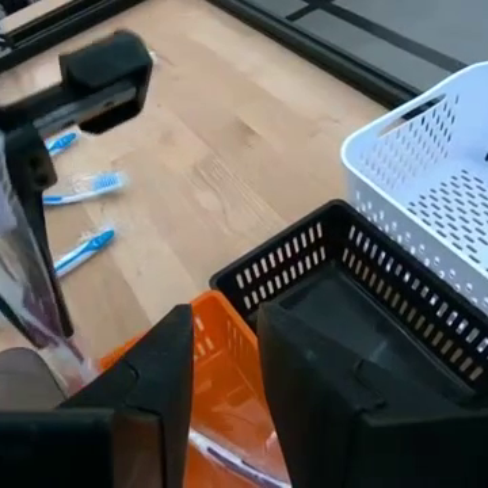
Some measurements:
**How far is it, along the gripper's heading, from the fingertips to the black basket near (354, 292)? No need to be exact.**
The forward distance from the fingertips along the tool axis to the black basket near (354, 292) is 19 cm.

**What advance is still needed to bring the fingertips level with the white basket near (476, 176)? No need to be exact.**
In the gripper's forward direction, the gap from the tips to the white basket near (476, 176) measures 25 cm.

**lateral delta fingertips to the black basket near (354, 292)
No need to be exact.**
I need to move sideways to line up with the black basket near (354, 292), and the move is 12 cm right.

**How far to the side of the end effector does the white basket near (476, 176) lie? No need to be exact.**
The horizontal offset in the image from the tool tip to the white basket near (476, 176) is 23 cm right.

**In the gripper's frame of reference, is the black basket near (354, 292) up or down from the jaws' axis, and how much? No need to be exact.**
In the gripper frame, the vertical correction needed to align with the black basket near (354, 292) is 9 cm down.

